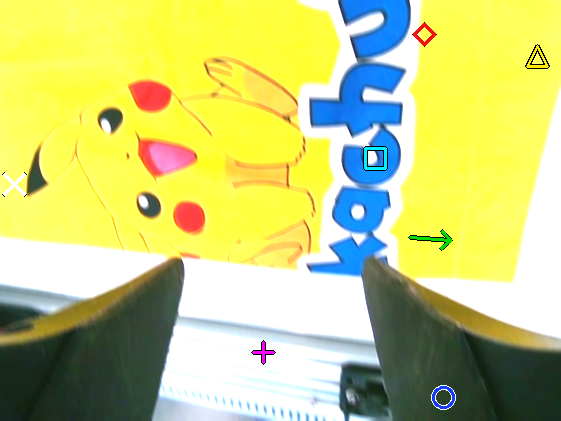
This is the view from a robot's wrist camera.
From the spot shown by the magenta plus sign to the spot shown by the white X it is 0.33 m.
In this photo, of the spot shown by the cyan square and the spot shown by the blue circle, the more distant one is the spot shown by the cyan square.
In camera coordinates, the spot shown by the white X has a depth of 0.37 m.
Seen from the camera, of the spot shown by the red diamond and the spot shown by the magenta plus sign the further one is the spot shown by the magenta plus sign.
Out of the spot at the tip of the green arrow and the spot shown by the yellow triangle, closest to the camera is the spot shown by the yellow triangle.
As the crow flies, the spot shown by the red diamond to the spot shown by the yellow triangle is 0.07 m.
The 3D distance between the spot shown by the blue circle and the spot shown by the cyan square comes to 0.21 m.
